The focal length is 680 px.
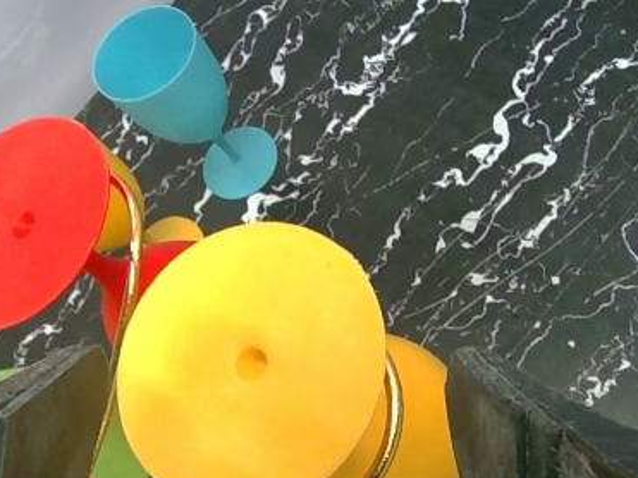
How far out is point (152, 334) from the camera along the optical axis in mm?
183

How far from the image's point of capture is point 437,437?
0.795ft

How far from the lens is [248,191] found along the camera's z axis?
61.2 centimetres

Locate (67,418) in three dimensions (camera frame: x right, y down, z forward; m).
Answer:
(-0.047, 0.034, 0.123)

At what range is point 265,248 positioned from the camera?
0.182 m

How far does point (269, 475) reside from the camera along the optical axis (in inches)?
6.20

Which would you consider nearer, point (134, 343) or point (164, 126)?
point (134, 343)

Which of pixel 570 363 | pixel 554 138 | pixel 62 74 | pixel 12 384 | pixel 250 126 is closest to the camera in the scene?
pixel 12 384

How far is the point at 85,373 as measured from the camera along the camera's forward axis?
13.4 cm

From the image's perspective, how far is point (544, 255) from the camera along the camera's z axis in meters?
0.505

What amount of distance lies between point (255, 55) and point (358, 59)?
108mm

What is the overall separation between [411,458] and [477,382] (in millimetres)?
123

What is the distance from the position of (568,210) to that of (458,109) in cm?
12.9

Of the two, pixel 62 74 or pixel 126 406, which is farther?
pixel 62 74

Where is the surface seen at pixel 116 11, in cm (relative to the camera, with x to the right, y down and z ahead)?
(-21.9, -24.5, 73.9)

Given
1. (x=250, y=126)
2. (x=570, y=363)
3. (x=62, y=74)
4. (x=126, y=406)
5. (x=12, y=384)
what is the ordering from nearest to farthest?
(x=12, y=384)
(x=126, y=406)
(x=570, y=363)
(x=250, y=126)
(x=62, y=74)

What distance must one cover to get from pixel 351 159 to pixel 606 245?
0.218 metres

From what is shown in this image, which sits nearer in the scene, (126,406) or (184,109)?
(126,406)

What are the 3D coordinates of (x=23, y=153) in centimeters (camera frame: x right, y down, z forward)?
(-10.2, -2.9, 23.2)

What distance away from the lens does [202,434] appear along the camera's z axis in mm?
168

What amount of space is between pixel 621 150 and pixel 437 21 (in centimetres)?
20.3

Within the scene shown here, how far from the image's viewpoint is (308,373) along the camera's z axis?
0.543 ft

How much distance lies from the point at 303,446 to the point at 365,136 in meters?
0.460
